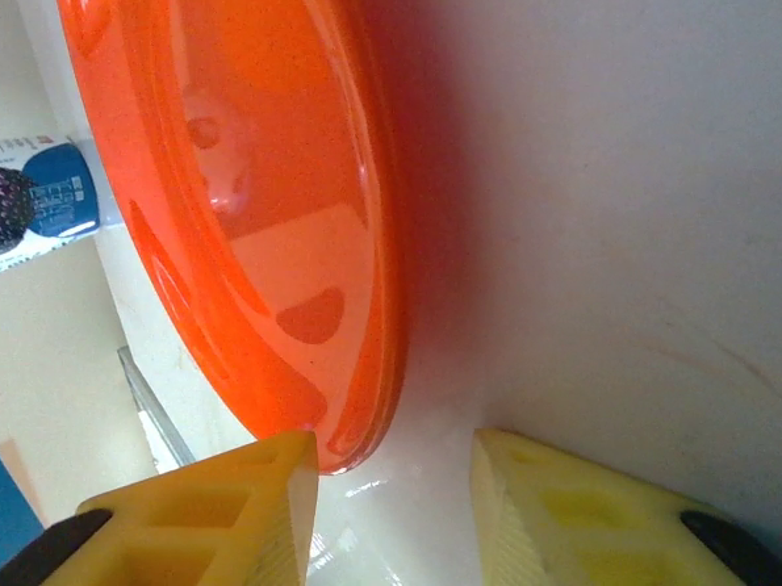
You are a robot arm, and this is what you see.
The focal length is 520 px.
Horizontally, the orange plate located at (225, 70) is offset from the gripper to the left.
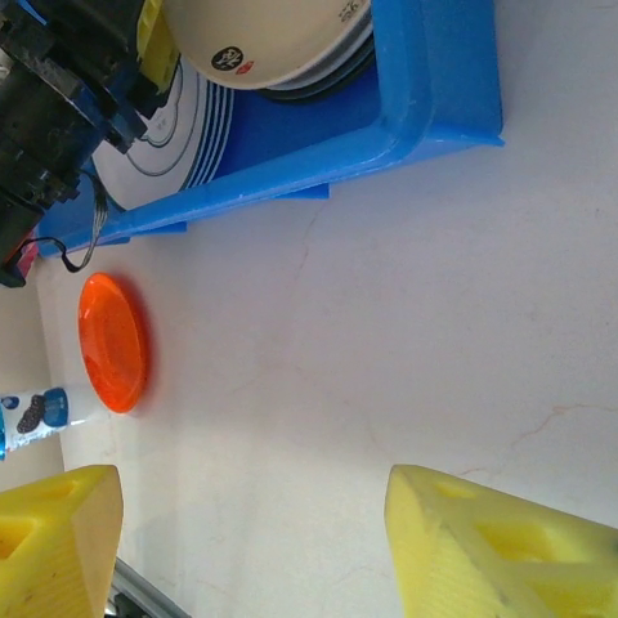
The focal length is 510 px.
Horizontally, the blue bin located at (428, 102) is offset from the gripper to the right.
